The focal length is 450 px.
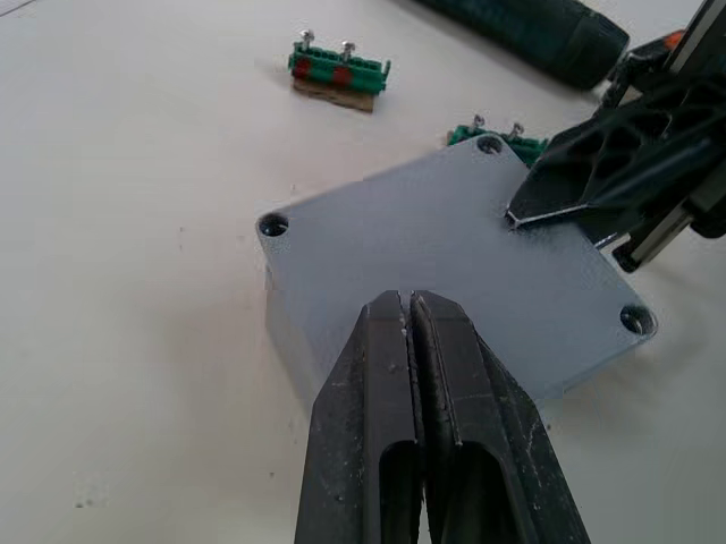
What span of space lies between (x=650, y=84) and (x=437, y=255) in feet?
0.280

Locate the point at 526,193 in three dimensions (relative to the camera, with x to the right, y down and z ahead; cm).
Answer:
(4.2, -2.0, 11.4)

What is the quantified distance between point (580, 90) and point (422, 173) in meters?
0.208

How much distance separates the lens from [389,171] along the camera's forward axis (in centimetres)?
12.6

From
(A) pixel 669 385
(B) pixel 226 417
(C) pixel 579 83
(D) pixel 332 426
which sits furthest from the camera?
(C) pixel 579 83

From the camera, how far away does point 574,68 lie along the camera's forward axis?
0.254 m

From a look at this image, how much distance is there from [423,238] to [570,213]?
0.121 feet

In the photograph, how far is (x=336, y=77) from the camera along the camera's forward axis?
215mm

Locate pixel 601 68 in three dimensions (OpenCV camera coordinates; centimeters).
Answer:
(13.6, -11.6, 25.2)

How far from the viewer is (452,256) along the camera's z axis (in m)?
0.115

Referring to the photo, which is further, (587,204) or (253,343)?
(253,343)

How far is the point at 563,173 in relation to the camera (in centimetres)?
11.6

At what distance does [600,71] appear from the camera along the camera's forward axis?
25.3 centimetres

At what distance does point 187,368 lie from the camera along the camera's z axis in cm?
14.5

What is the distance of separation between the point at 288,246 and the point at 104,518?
3.70 inches

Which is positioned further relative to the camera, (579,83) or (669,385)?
(579,83)

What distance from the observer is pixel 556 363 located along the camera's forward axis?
10.3 centimetres

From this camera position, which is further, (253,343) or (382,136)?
(382,136)

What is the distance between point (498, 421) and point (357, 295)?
0.053 m

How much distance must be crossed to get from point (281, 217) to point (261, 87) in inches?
5.16

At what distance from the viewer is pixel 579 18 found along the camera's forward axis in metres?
0.241

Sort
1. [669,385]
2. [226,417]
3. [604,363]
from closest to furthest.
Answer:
[604,363] → [226,417] → [669,385]

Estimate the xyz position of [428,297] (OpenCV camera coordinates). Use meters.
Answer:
(0.013, 0.005, 0.091)
